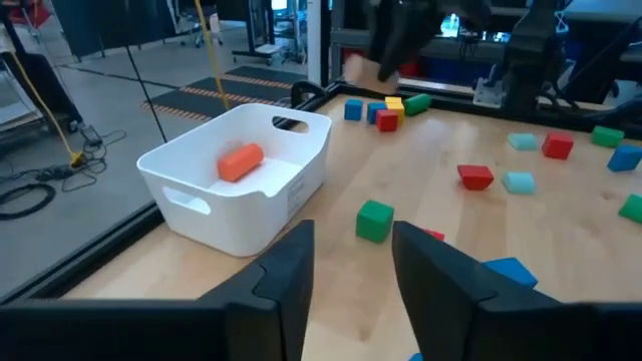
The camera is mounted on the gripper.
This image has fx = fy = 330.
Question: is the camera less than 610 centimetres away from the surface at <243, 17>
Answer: yes

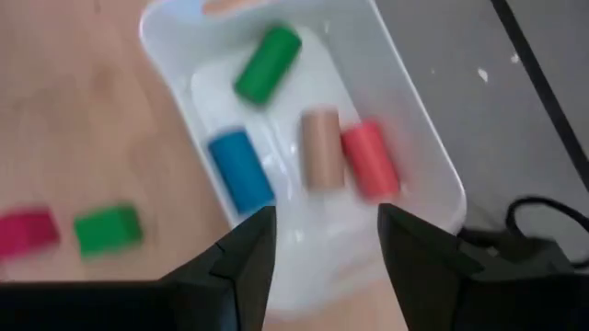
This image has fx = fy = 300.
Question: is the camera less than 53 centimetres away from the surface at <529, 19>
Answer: yes

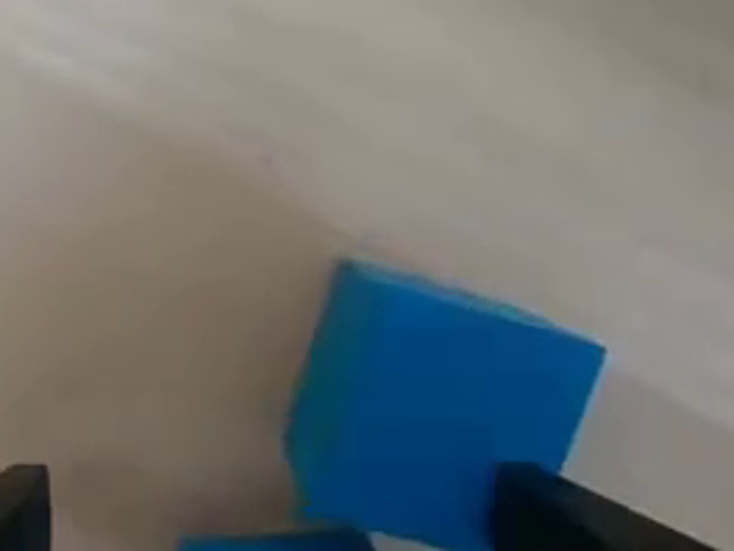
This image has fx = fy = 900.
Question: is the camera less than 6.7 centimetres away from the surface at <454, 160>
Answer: no

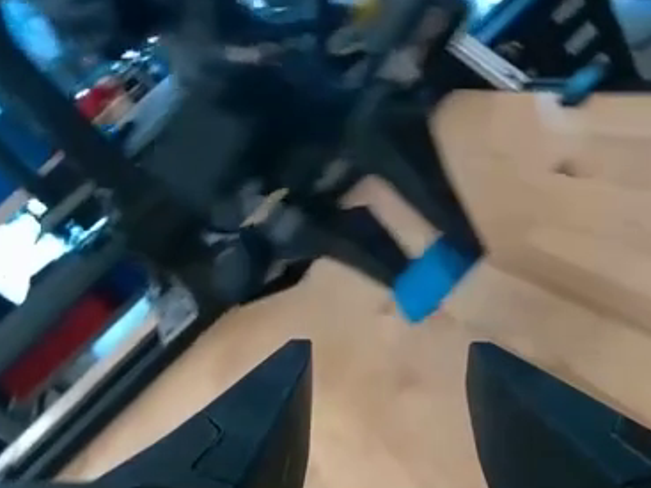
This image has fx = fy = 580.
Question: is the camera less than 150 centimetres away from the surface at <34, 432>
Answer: yes

